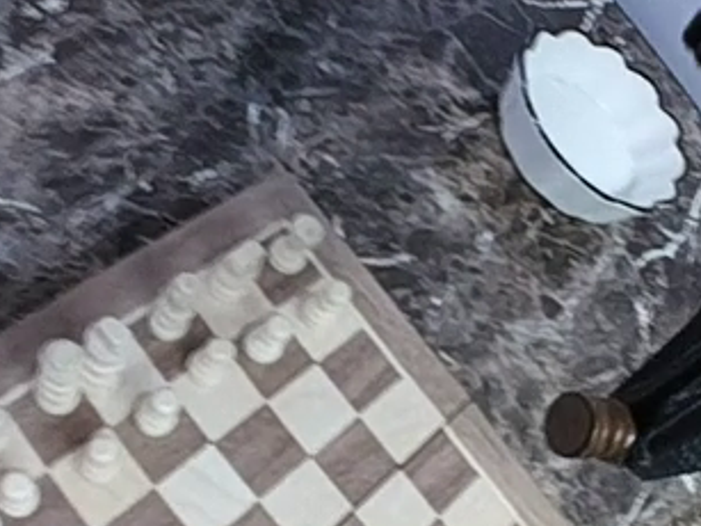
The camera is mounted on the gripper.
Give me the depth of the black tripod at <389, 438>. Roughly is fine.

Black tripod not found

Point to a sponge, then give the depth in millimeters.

No sponge in view

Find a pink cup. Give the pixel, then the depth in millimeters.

Not in the image

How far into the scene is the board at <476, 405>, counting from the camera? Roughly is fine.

~370 mm

